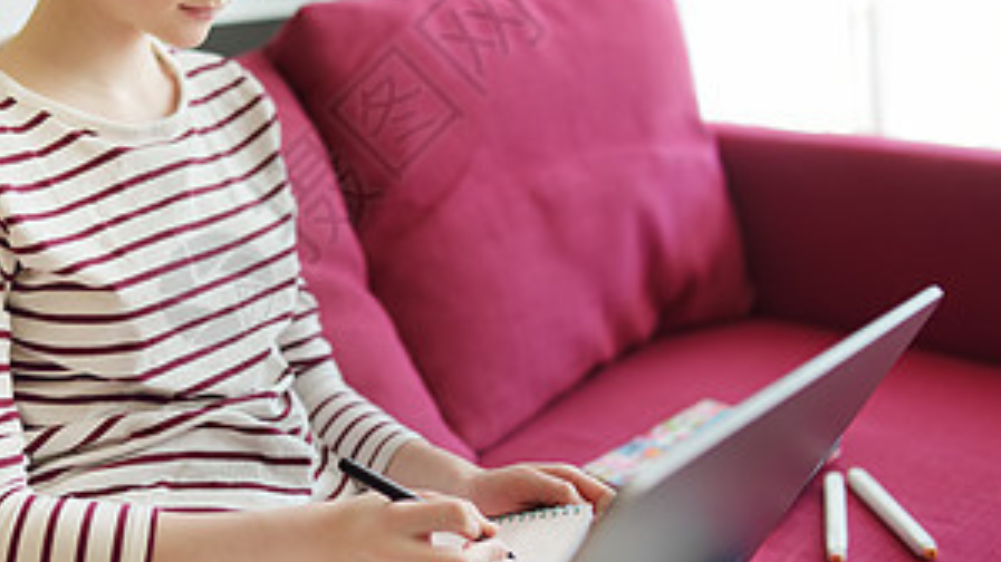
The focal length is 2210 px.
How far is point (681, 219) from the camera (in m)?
2.596
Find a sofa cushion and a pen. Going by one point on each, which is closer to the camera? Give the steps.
Sofa cushion: pixel (520, 178), depth ~ 241.5 cm
Pen: pixel (379, 483), depth ~ 169.2 cm
Compare the depths: 169.2 < 241.5
Answer: pen
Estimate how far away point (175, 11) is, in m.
1.776
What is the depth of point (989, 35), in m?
2.830
